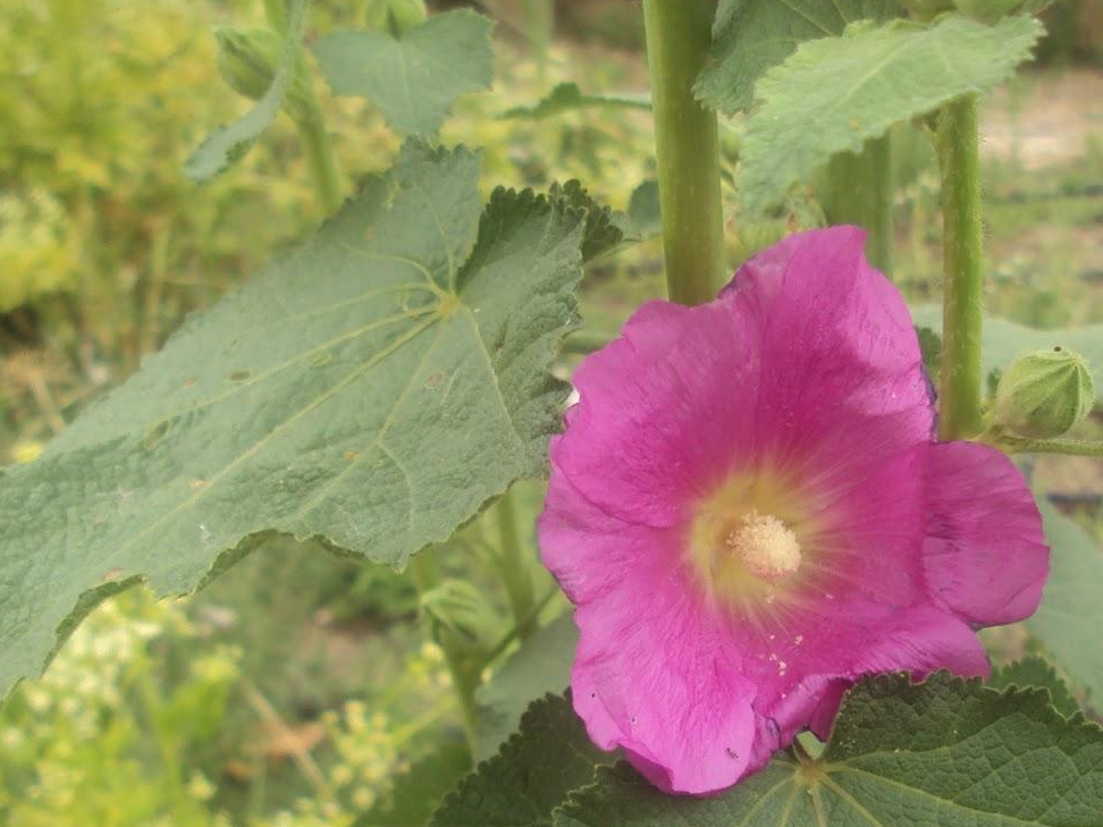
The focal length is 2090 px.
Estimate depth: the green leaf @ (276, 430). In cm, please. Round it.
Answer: about 40 centimetres
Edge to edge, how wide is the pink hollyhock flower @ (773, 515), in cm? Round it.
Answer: about 10 centimetres
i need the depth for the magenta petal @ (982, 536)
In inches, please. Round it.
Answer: about 15 inches
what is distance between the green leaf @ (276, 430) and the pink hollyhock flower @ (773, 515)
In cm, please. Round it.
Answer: about 10 centimetres
